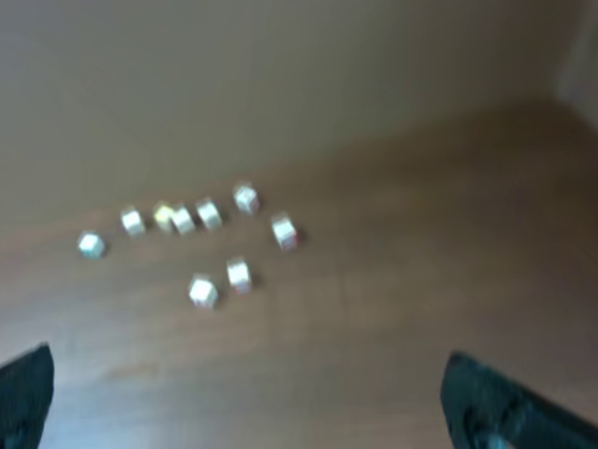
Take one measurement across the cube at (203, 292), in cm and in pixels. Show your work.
Actual size ~ 5.2 cm
Opposite edges: (203, 275), (203, 307)
Size in pixels = 307 - 275 = 32 px
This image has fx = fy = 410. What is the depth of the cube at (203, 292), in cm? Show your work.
Distance = focal length * actual size / size in pixels = 410 * 5.2 / 32 = 66.6 cm
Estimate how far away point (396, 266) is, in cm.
60.6
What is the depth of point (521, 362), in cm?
48.2
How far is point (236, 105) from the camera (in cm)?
71.4
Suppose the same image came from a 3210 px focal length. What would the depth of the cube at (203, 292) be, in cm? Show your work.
Distance = focal length * actual size / size in pixels = 3210 * 5.2 / 32 = 521.6 cm
